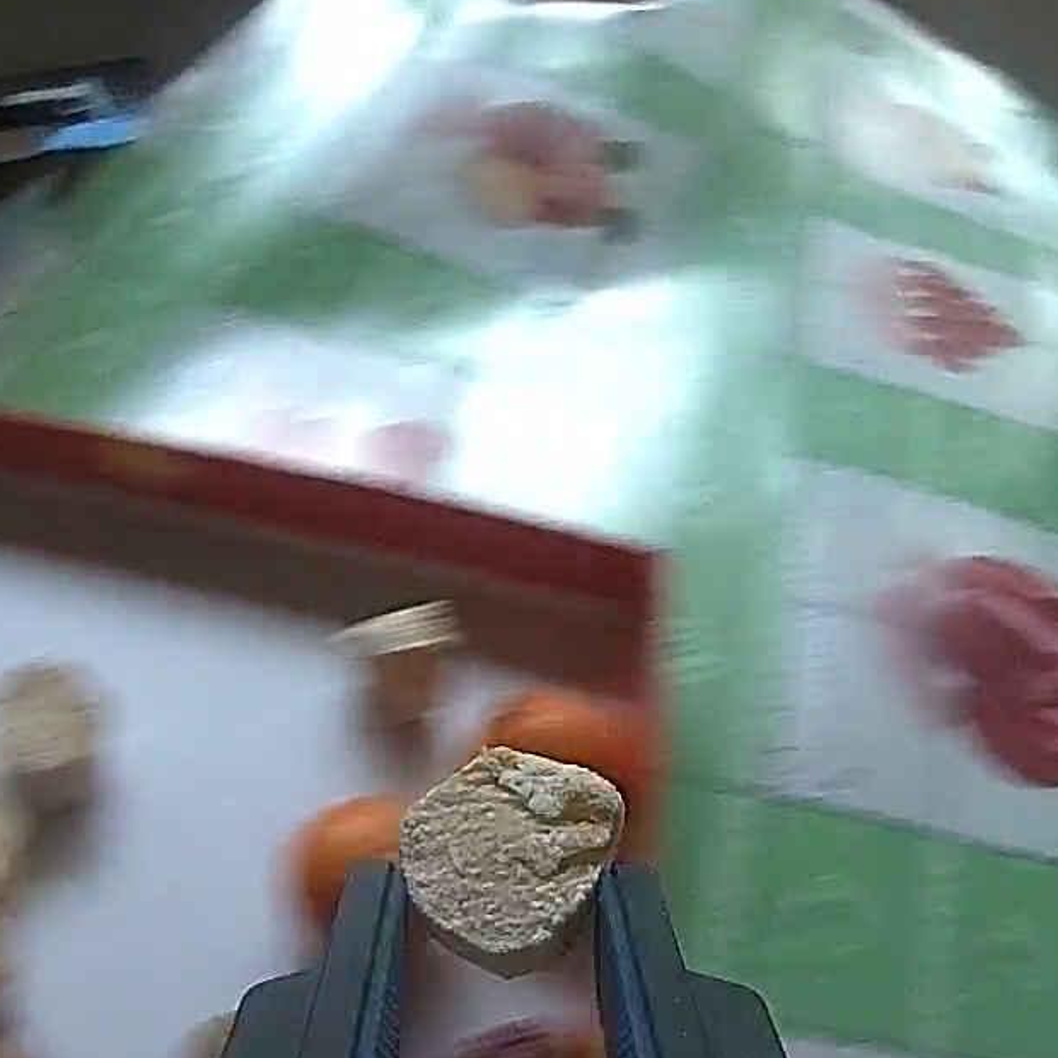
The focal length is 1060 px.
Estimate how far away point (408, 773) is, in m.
0.231
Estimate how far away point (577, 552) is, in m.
0.256
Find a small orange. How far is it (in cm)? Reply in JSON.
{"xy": [352, 833], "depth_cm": 18.8}
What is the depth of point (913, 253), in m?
0.442
